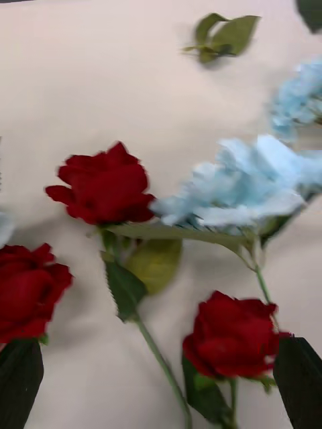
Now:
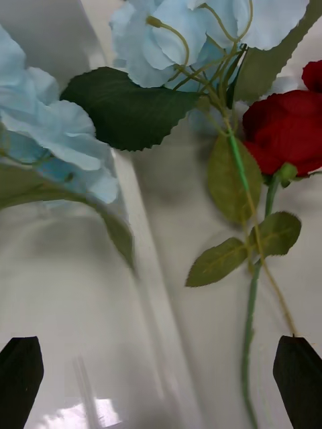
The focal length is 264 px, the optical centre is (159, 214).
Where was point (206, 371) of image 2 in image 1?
out of view
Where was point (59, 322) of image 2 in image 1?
out of view
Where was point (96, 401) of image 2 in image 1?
out of view
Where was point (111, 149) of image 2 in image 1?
out of view
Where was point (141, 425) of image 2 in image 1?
out of view
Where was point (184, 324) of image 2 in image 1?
out of view
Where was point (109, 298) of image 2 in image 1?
out of view
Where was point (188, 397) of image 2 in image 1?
out of view
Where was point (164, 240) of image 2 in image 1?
out of view
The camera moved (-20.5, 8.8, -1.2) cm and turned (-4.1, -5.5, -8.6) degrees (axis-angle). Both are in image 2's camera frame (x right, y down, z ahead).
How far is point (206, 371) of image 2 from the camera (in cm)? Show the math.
Same point in image 1: out of view, so can't triangulate
Depth: about 21.5 cm
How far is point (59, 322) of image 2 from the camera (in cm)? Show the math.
Same point in image 1: out of view, so can't triangulate
Depth: about 19.1 cm
